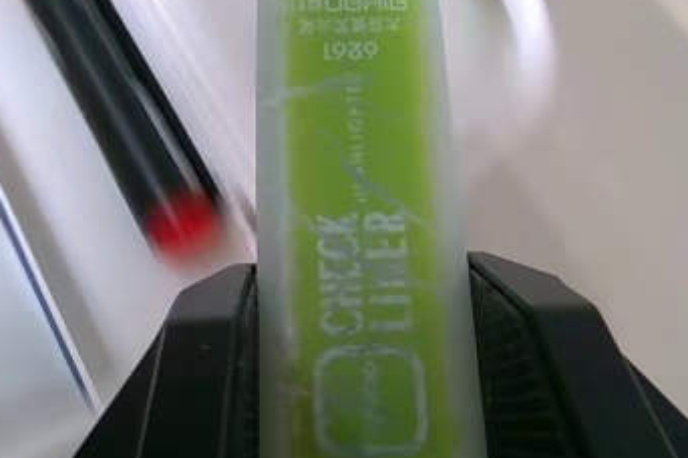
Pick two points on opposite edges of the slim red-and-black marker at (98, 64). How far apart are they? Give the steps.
True size ≈ 1.5 cm
Edge pixels: (69, 81), (120, 53)
Size in the image = √((120 - 69)² + (81 - 53)²) = 58 px
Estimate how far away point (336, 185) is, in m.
0.091
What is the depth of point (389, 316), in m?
0.084
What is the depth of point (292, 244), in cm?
8.8
